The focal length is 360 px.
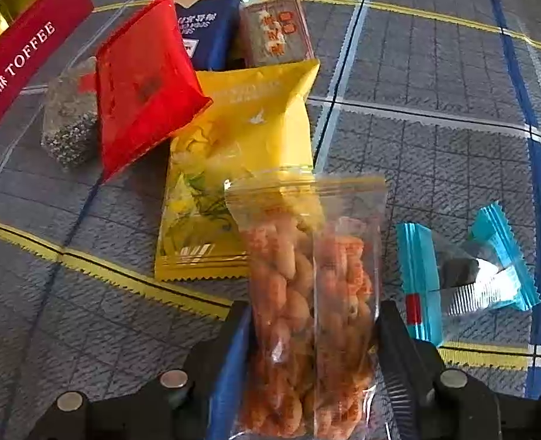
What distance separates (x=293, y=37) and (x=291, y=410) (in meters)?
0.162

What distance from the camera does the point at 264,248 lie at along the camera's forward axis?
112 mm

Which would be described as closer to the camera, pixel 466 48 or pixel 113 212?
pixel 113 212

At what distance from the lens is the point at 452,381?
0.068 metres

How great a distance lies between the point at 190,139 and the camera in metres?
0.143

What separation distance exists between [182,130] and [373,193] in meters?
0.083

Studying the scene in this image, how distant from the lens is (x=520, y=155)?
0.143m

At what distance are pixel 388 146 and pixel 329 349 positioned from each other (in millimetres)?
98

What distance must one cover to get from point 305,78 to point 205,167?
0.057 m

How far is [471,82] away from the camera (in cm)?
16.9

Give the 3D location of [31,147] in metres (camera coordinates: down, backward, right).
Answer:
(-0.046, -0.194, -0.158)

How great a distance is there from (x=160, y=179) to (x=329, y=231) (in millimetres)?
91

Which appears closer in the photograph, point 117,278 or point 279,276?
point 279,276

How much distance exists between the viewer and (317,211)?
11.2cm

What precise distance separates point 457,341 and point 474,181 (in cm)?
7.2

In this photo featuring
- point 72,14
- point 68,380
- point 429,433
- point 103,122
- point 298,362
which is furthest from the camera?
point 72,14

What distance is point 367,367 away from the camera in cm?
9.7

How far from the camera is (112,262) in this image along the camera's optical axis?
14.7cm

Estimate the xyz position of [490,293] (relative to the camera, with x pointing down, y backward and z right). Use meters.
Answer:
(0.025, -0.100, 0.071)

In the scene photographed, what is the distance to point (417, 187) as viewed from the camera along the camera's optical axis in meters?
0.144

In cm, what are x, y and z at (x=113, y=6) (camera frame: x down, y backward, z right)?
(-19.6, -27.0, -15.3)

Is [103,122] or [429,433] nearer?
[429,433]

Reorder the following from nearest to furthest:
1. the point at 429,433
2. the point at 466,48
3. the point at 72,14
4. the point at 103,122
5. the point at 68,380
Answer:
the point at 429,433 → the point at 68,380 → the point at 103,122 → the point at 466,48 → the point at 72,14
